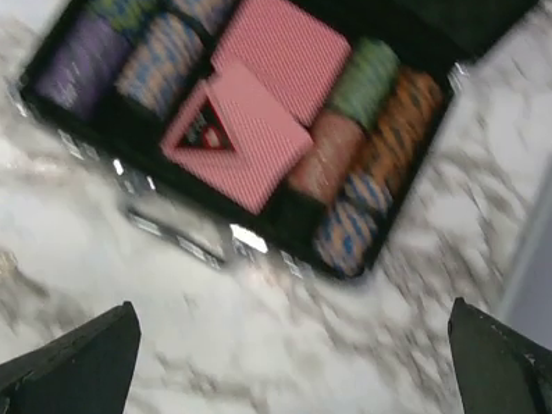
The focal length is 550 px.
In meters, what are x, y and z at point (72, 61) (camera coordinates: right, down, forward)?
(-0.140, -0.100, 0.396)

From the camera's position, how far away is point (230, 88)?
17.12 inches

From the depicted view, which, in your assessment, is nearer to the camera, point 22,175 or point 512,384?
point 512,384

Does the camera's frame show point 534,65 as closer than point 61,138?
No

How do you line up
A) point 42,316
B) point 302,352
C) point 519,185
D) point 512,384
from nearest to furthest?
1. point 512,384
2. point 42,316
3. point 302,352
4. point 519,185

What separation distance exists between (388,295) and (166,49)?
27.0 centimetres

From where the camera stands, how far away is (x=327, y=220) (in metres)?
0.433

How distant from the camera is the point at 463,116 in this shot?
0.508m

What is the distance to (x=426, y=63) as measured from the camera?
461 mm

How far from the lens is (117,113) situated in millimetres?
417

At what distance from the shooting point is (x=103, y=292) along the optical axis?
427mm

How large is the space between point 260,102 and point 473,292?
0.258 meters

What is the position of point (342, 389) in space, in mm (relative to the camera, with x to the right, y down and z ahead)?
(57, 157, 456)

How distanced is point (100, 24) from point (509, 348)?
378mm

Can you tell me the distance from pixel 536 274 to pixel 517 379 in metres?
0.464

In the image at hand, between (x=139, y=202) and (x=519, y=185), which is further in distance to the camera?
(x=519, y=185)

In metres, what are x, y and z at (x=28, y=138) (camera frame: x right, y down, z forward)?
(-0.186, -0.051, 0.429)

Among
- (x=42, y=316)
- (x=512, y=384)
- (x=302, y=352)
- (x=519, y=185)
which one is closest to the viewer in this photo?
(x=512, y=384)

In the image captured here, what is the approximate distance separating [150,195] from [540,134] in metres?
0.373

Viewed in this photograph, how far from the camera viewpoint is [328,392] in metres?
0.454

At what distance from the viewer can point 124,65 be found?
413 millimetres

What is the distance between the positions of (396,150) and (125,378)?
13.44 inches

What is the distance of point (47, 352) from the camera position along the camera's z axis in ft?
0.359
